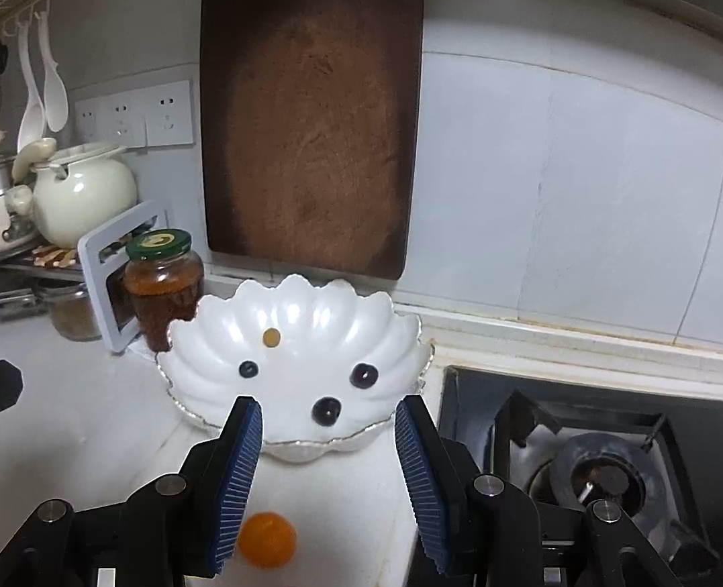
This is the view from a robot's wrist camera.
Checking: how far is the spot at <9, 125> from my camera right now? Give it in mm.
It's 480 millimeters away.

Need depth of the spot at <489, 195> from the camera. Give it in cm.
Estimated at 45.8 centimeters.

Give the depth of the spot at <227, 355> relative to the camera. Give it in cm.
The camera is 47.8 centimeters from the spot at <227, 355>.

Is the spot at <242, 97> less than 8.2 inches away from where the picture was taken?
no

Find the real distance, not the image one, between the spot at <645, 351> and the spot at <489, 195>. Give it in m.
It comes to 0.313 meters.

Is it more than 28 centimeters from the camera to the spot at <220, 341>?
yes

